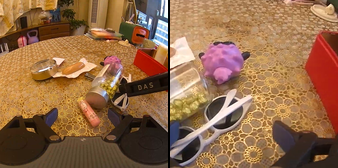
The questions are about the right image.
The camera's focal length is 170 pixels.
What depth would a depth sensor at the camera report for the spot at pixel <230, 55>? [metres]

0.192 m.

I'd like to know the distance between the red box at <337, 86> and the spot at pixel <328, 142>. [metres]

0.121 m.

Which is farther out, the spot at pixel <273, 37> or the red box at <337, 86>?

The spot at pixel <273, 37>.

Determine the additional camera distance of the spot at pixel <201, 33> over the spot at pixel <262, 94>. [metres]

0.071 m.

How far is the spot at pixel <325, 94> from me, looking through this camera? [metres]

0.211 m.

